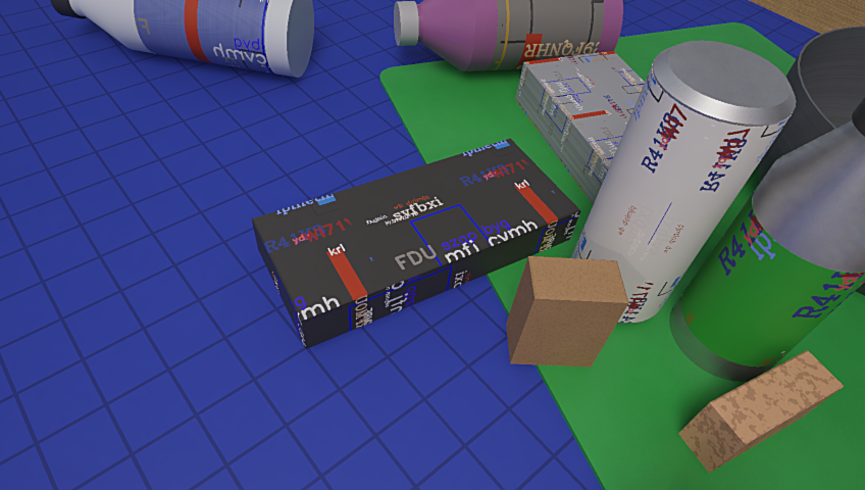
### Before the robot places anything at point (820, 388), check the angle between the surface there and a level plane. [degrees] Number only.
0

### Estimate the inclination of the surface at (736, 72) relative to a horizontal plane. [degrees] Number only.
0

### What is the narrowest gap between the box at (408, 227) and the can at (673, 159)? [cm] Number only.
1.1

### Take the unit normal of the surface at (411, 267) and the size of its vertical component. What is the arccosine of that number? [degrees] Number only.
0

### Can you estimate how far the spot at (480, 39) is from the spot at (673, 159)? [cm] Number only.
21.8

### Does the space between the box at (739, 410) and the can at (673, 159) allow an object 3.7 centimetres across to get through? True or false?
True.

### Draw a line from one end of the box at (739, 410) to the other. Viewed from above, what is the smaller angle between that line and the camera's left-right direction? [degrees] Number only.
27

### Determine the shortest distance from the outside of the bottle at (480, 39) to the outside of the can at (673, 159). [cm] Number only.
16.3

